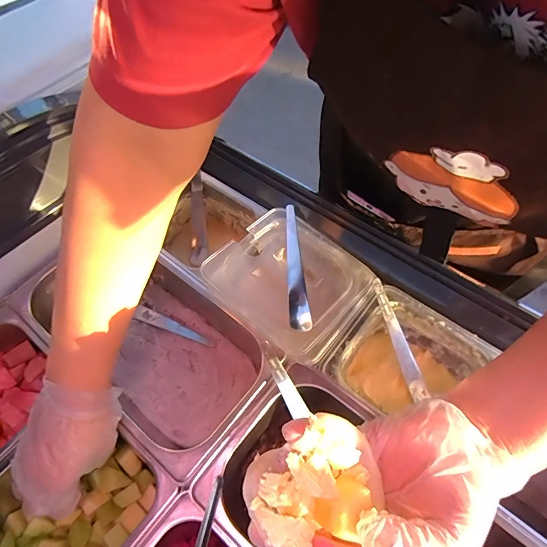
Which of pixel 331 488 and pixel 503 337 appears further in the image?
pixel 503 337

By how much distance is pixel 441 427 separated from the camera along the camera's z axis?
0.892 ft

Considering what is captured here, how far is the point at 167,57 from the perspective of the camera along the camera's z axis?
0.225 m

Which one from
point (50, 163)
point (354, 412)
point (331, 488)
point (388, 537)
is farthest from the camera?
point (50, 163)

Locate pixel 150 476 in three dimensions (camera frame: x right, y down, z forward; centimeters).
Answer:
(-14.2, 23.4, 44.4)

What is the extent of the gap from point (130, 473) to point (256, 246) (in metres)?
0.319

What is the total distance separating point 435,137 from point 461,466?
20.7cm

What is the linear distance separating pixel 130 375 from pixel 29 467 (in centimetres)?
17.3

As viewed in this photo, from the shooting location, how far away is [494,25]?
0.190 metres

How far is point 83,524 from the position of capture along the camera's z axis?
1.334ft

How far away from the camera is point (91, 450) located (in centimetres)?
35.3

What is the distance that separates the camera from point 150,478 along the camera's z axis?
0.442m

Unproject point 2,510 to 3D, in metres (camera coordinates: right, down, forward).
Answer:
(-0.296, 0.260, 0.417)

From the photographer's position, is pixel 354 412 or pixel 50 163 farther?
pixel 50 163

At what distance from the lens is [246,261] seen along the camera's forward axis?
0.531 m

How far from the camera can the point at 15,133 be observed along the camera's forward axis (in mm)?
442

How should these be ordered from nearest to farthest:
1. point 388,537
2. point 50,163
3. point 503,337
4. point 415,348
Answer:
point 388,537, point 50,163, point 415,348, point 503,337

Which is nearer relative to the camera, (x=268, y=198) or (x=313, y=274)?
(x=313, y=274)

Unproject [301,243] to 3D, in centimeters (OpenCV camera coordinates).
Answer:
(3.8, -4.1, 53.1)

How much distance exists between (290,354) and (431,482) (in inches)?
8.28

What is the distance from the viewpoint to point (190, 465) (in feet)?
1.279

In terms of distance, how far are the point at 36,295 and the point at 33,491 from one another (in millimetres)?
248

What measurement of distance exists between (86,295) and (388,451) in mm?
263
